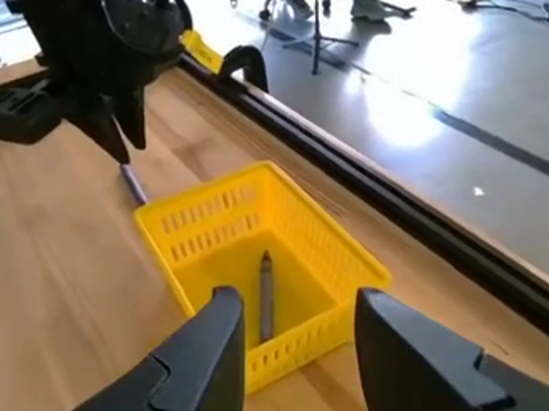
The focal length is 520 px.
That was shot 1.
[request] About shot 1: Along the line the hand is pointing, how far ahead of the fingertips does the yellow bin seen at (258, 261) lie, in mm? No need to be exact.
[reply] ~264 millimeters
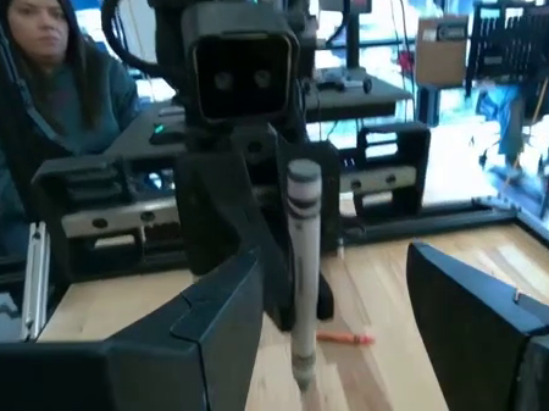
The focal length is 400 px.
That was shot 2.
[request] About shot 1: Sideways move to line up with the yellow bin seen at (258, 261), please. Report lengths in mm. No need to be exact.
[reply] 11 millimeters left
